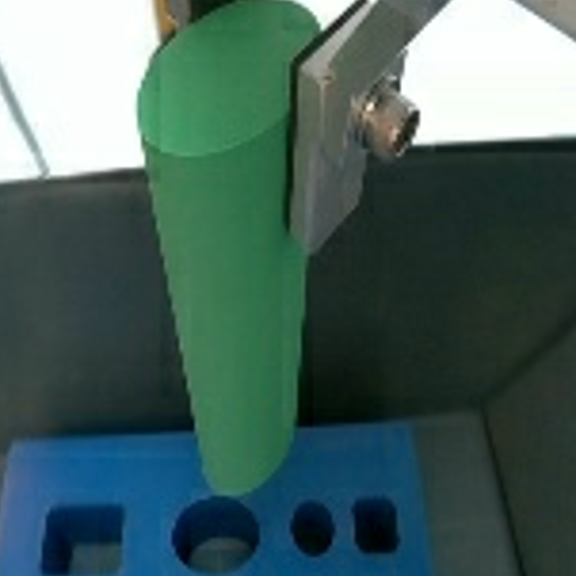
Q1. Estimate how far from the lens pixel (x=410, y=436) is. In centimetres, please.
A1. Roughly 34.0 centimetres.

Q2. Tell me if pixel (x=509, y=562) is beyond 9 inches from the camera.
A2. yes

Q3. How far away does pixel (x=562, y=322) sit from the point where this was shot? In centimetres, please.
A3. It's roughly 37.2 centimetres from the lens.

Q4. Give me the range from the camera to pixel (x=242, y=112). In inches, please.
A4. 4.8 inches.

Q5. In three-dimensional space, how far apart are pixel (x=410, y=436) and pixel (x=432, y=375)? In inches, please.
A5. Roughly 2.2 inches in a straight line.

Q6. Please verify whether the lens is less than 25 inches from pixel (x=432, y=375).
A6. yes

